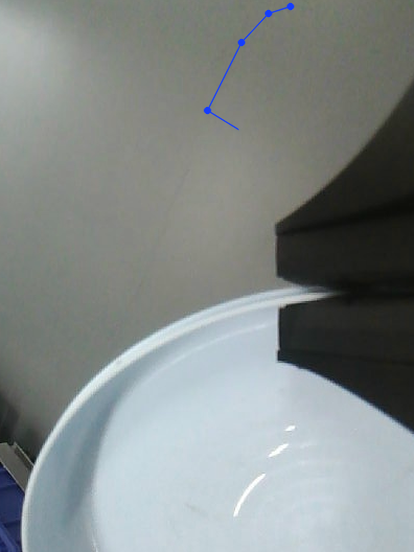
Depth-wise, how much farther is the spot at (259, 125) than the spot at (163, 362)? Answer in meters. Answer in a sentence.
Compared with the spot at (163, 362), the spot at (259, 125) is farther from the lens by 1.2m.
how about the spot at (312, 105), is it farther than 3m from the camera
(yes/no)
No
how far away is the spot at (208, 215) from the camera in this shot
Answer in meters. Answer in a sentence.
Looking through the camera, the spot at (208, 215) is about 1.2m away.
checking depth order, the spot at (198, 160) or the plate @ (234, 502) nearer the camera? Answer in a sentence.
For the spot at (198, 160) versus the plate @ (234, 502), closer to the camera is the plate @ (234, 502).
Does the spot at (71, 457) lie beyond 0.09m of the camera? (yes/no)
Yes
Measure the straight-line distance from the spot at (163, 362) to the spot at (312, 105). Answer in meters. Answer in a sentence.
The 3D distance between the spot at (163, 362) and the spot at (312, 105) comes to 1.3m.
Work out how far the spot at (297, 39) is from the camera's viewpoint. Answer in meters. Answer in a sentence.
From where the picture was taken, the spot at (297, 39) is about 1.4m away.
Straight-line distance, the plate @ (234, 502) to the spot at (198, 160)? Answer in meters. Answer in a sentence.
The straight-line distance between the plate @ (234, 502) and the spot at (198, 160) is 1.1m.
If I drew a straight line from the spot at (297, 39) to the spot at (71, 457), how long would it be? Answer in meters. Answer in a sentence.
The actual distance between the spot at (297, 39) and the spot at (71, 457) is close to 1.4m.
